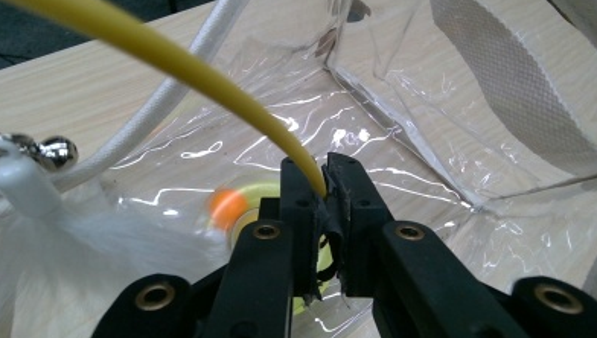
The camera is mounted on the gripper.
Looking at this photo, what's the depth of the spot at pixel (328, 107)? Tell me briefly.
Depth: 31.4 cm.
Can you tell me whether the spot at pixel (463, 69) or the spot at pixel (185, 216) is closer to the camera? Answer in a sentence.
It looks like the spot at pixel (185, 216) is nearer.
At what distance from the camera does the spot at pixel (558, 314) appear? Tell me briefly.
5.6 cm.
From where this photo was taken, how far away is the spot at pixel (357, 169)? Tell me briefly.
Maybe 10.0 cm.
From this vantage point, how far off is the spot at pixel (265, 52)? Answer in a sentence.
Its depth is about 34.3 cm.
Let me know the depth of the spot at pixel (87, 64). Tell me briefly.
About 31.2 cm.
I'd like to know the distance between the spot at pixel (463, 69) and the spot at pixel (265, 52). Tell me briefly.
Somewhere around 21.7 cm.
